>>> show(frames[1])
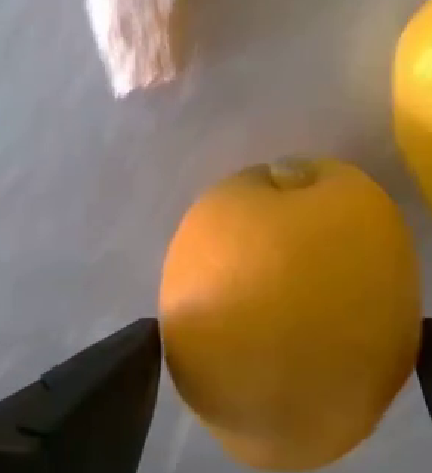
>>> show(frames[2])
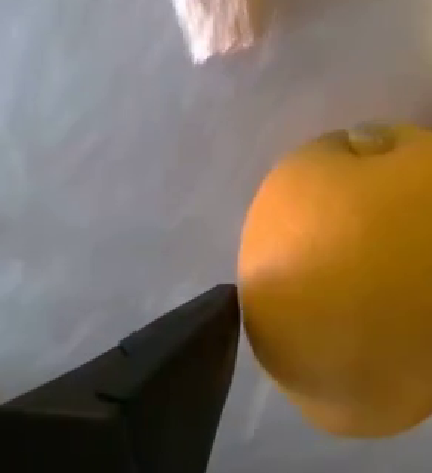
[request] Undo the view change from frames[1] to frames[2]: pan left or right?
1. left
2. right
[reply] 2.
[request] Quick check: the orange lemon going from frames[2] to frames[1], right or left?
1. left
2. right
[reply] 1.
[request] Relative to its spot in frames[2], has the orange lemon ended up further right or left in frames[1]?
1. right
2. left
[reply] 2.
